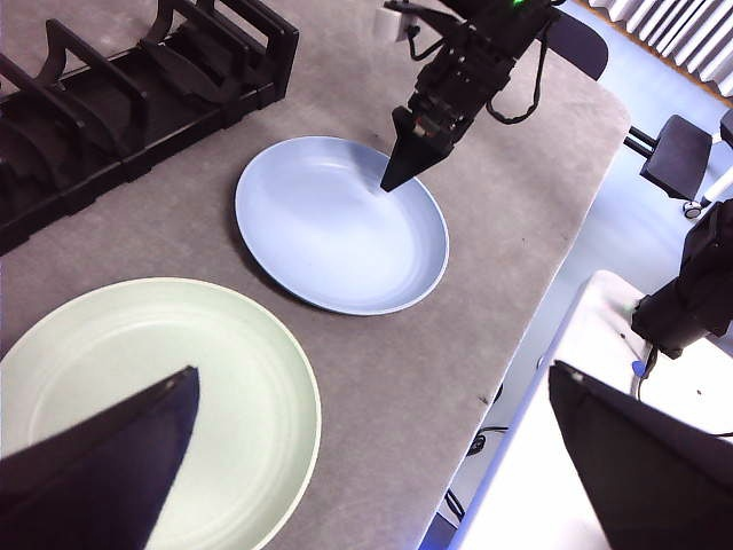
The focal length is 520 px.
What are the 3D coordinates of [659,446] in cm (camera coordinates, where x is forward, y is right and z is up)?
(8.9, 4.8, -2.9)

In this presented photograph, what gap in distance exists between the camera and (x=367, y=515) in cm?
36.1

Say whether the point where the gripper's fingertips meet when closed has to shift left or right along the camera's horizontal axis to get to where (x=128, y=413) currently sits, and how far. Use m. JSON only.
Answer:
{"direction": "left", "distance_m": 0.048}

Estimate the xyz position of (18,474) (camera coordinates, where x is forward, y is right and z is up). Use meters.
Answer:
(0.080, -0.055, -0.031)

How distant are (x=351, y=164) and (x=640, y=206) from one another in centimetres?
178.5

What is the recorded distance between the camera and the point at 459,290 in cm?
50.0

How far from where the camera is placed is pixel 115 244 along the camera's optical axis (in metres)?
0.41

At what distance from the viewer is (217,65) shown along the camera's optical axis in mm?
499

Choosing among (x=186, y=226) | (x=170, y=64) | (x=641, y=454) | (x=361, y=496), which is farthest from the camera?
(x=170, y=64)

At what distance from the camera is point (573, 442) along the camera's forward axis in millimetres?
114

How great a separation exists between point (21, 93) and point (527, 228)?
0.49m

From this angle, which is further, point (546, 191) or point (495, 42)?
point (546, 191)

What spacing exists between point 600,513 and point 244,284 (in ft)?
1.18

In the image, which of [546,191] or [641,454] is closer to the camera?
[641,454]

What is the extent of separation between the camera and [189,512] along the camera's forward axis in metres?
0.32

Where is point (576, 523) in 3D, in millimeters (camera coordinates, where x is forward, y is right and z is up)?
(412, 159, -195)

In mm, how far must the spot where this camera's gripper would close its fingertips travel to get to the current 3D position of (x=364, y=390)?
285

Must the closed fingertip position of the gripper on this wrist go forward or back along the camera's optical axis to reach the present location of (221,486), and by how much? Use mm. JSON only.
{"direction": "forward", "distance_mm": 202}

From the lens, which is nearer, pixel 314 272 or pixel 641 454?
pixel 641 454

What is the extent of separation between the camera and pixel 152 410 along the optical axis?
0.338 feet

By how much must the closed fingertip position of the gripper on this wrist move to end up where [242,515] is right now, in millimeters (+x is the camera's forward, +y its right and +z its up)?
(195, -83, -123)

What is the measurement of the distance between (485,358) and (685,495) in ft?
1.28

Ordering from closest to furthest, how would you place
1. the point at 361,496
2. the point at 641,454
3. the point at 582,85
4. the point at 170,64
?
1. the point at 641,454
2. the point at 361,496
3. the point at 170,64
4. the point at 582,85

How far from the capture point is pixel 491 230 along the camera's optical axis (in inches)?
22.02

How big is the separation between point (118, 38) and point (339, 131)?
0.24 m

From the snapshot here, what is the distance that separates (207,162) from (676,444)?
463 millimetres

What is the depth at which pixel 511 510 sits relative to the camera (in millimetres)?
400
